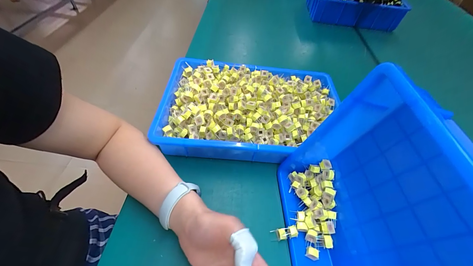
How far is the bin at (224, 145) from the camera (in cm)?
43.6
